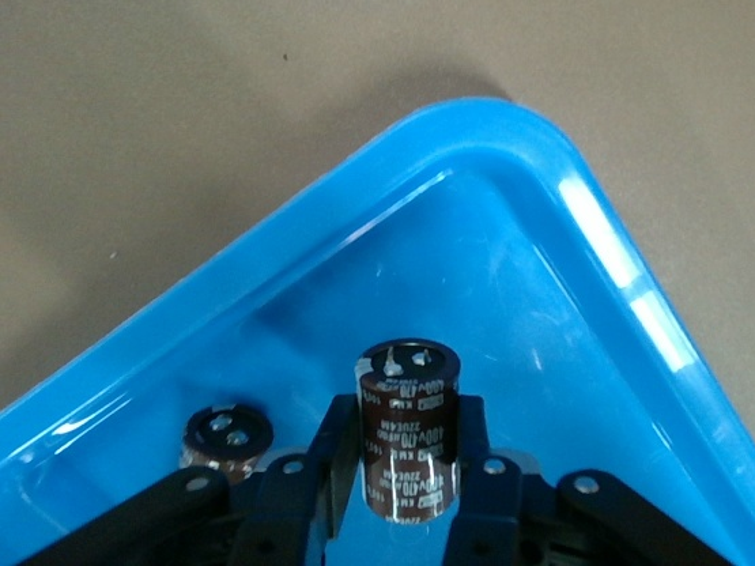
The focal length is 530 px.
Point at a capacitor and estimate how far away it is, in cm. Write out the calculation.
Location: (407, 430)
Edge pixels: (407, 339), (407, 523)
Apparent size = 523 − 339 = 184 px
True size ≈ 5.0 cm
Depth = focal length × true size ÷ apparent size = 530 × 5.0 ÷ 184 = 14.4 cm
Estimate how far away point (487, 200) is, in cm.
17.4
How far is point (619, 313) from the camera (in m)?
0.163
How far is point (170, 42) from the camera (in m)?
0.157
